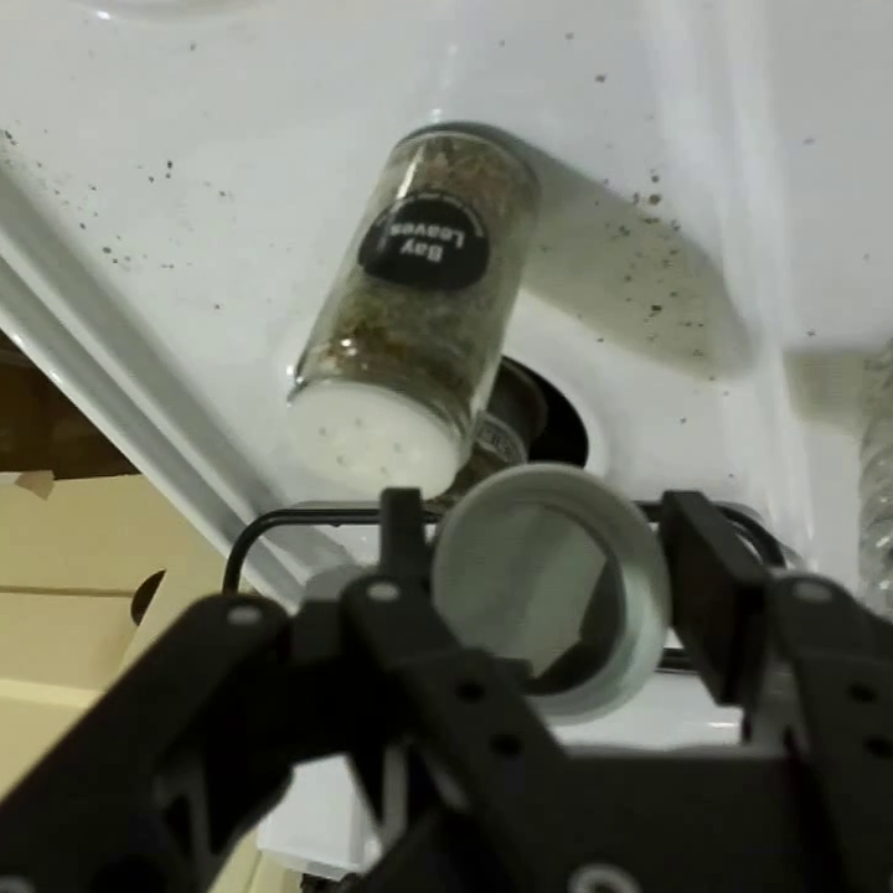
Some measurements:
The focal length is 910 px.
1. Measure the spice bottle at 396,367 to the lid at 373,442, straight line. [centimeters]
1.8
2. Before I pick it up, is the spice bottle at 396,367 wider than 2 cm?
Yes
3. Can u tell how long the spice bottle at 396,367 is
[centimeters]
9.2
